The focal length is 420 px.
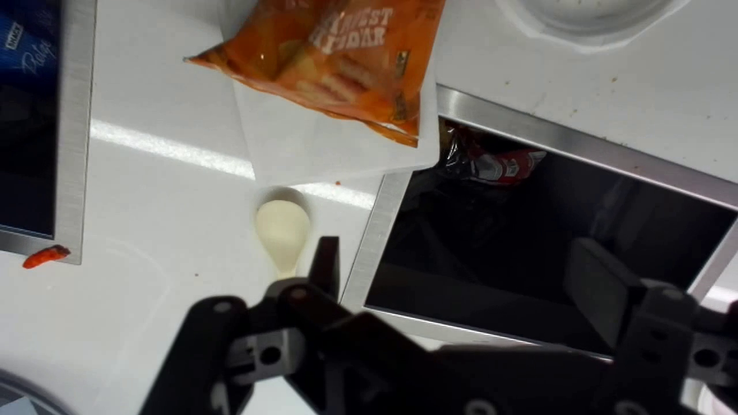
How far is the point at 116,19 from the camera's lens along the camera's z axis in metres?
0.239

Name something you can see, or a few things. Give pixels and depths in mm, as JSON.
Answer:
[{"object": "white napkin", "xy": [322, 152], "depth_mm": 277}]

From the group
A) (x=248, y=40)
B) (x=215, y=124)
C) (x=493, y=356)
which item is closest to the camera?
(x=493, y=356)

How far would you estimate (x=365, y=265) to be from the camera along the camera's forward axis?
0.310 meters

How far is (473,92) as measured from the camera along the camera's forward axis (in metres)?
0.270

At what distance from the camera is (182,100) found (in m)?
0.259

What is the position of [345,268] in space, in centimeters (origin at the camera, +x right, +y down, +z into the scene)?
(-2.0, 4.4, 31.2)

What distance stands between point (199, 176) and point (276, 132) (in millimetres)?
60

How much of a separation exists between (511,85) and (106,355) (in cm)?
35.6

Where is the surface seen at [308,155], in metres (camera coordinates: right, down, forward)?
(-0.042, -0.035, 0.277)

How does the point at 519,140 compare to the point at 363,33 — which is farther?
the point at 519,140

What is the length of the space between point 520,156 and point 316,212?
1.295 feet

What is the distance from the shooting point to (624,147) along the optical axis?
0.955ft

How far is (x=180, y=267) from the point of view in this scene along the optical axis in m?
0.303

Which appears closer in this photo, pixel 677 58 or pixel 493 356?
pixel 493 356

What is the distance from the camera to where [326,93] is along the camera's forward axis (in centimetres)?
21.3

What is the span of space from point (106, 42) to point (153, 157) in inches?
2.74

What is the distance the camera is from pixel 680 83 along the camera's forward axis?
0.276 m
